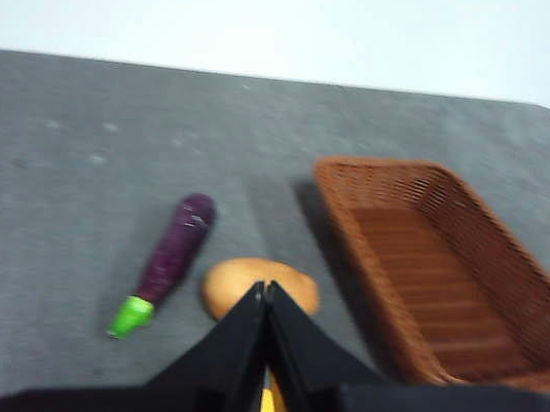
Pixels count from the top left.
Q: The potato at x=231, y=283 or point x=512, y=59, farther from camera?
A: From the camera's viewpoint, the farther of the potato at x=231, y=283 and point x=512, y=59 is point x=512, y=59.
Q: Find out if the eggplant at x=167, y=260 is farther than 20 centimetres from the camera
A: yep
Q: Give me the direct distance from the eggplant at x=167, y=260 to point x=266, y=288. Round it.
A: The real-world distance between the eggplant at x=167, y=260 and point x=266, y=288 is approximately 28 centimetres.
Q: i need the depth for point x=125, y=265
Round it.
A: From the look of it, point x=125, y=265 is 42 centimetres from the camera.
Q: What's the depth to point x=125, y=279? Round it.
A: Point x=125, y=279 sits 40 centimetres from the camera.
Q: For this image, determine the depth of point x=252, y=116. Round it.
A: The distance from the camera to point x=252, y=116 is 70 centimetres.
